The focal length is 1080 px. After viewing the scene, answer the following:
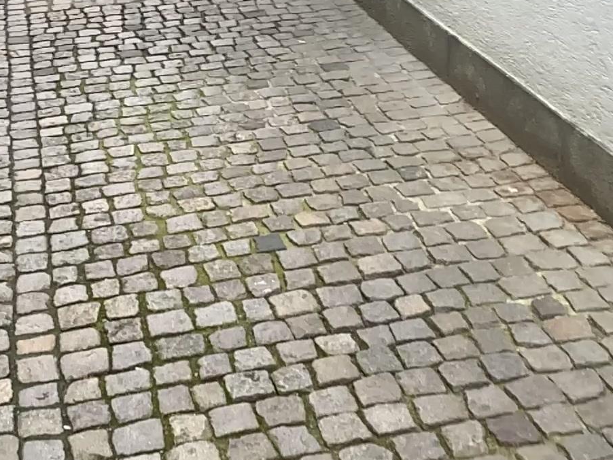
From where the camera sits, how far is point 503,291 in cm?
267

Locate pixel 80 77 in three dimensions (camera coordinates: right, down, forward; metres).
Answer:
(-0.90, -0.60, 4.23)

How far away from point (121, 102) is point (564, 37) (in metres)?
1.66

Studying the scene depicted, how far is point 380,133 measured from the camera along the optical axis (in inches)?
143

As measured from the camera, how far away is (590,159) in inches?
119

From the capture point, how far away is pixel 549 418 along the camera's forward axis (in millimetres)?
2220

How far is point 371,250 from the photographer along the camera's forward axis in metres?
2.88

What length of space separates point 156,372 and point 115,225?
2.49 feet

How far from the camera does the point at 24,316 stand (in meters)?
2.63

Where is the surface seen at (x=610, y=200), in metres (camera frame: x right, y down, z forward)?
(0.81, -0.08, 2.95)

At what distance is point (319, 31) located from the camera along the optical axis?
15.5 feet

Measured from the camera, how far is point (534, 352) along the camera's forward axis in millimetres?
2427

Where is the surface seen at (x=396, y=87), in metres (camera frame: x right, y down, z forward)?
(0.34, -0.53, 4.05)

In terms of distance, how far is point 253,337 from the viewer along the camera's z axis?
8.30 ft
